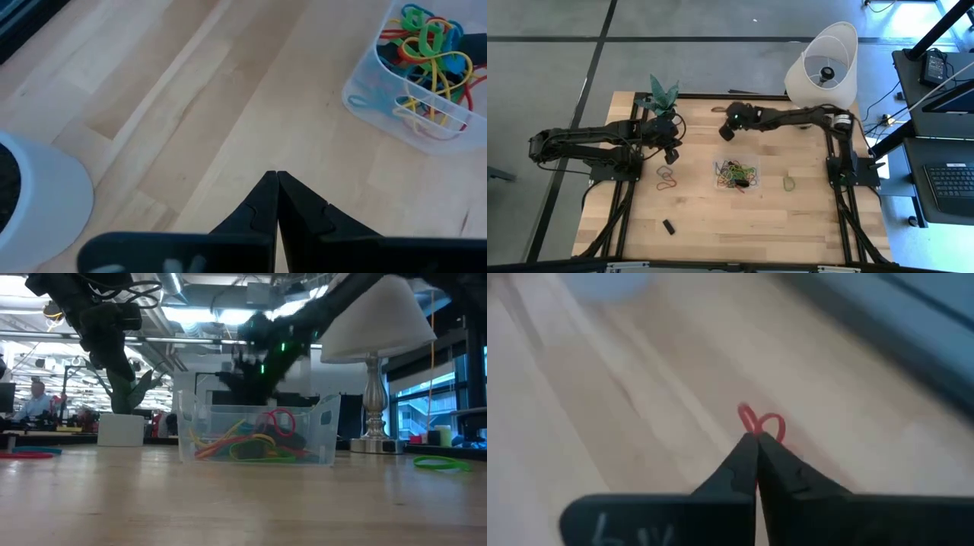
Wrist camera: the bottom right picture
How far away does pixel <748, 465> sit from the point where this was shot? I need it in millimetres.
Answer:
76 mm
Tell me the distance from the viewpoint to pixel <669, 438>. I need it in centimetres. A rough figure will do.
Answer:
18 cm
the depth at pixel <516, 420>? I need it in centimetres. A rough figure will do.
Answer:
20 cm
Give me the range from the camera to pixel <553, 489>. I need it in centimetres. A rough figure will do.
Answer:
17 cm
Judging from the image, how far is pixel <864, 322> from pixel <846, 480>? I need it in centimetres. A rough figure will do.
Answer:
14 cm
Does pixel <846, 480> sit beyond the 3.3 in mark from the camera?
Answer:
yep
